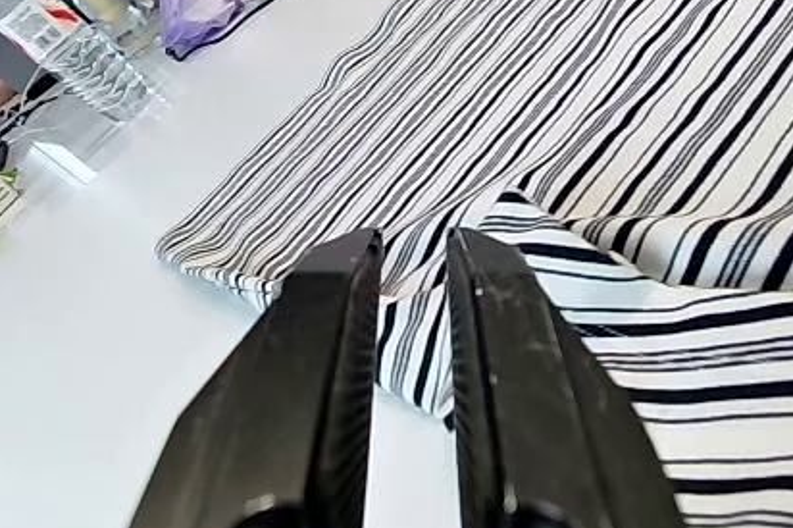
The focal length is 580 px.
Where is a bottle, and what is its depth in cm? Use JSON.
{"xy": [14, 2], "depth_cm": 55.4}
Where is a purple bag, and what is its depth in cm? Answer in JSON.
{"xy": [203, 2], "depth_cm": 66.4}
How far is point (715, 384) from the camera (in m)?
0.130
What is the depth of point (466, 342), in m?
0.069
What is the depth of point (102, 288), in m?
0.365
